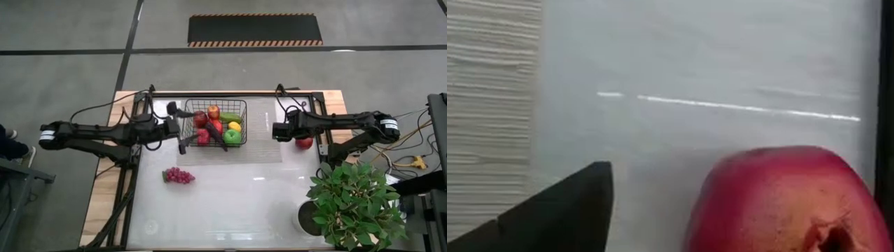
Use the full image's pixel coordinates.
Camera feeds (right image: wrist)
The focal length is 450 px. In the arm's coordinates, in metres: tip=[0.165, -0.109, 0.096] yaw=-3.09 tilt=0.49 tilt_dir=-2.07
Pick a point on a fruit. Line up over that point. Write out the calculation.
Fruit: at (787, 251)
Where the gripper would land: (674, 163)
Gap right in the picture ≈ 0.027 m
Gap up in the picture ≈ -0.026 m
Picture right, in the arm's axes = (cos(yaw), sin(yaw)) = (cos(-3.09), sin(-3.09)) = (-0.999, -0.052)
Picture up, in the arm's axes = (-sin(yaw), cos(yaw)) = (0.052, -0.999)
Move = gap right × picture right + gap up × picture up = 0.027 × (-0.999, -0.052) + (-0.026) × (0.052, -0.999) = (-0.028, 0.025) m
New position = tip + move = (0.165, -0.109) + (-0.028, 0.025) = (0.137, -0.084) m
Distance to move = √((-0.028)² + 0.025²) = 0.038 m
Lined up before the move (within 0.02 m)? 0.038 ≥ 0.02, so no
